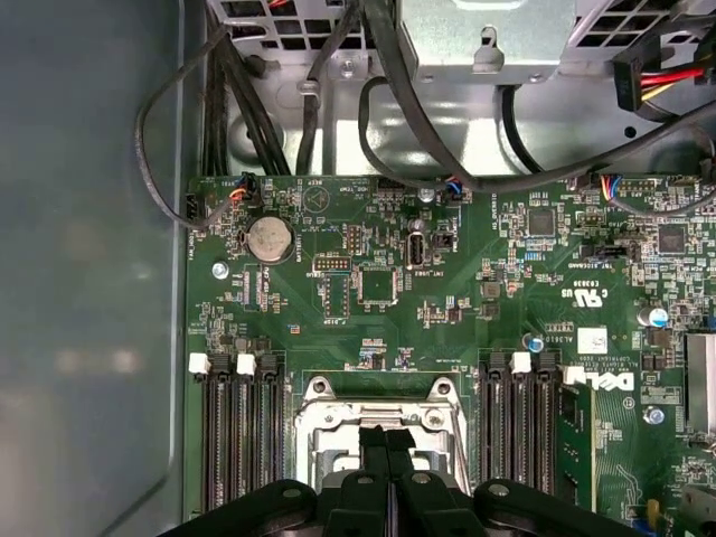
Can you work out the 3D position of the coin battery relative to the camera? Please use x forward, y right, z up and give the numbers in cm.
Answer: (19.8, -4.0, 1.6)
